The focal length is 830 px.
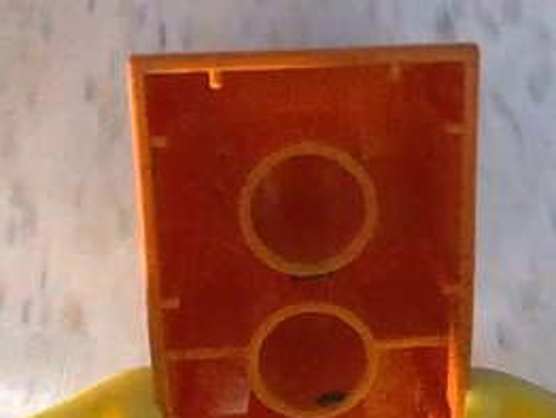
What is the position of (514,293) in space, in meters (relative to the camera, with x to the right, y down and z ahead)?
(0.035, 0.012, 0.124)

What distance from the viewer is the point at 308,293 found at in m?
0.09

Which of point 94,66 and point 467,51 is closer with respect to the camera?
point 467,51

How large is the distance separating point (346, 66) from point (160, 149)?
20mm

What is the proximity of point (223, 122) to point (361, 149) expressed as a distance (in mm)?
14

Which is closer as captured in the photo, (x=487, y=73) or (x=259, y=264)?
(x=259, y=264)

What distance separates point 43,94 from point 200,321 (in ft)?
0.15

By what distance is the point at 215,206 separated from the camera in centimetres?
8.5

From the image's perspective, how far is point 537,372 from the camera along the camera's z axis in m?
0.13

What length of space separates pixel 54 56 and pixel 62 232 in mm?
25

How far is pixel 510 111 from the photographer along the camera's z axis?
11.5 centimetres

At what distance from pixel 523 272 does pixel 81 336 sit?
0.07 metres

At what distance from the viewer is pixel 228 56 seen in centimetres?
7.7

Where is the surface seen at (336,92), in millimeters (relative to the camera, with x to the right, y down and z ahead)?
(6, -12, 84)

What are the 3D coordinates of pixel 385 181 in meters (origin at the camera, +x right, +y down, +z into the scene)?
(0.011, -0.003, 0.087)

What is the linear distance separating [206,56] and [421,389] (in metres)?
0.04

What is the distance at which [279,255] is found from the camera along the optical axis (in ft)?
0.27

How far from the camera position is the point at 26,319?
0.12 m

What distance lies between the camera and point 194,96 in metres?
0.08

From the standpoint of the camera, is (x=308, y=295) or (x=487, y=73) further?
(x=487, y=73)

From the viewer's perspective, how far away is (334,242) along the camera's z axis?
8.4 centimetres
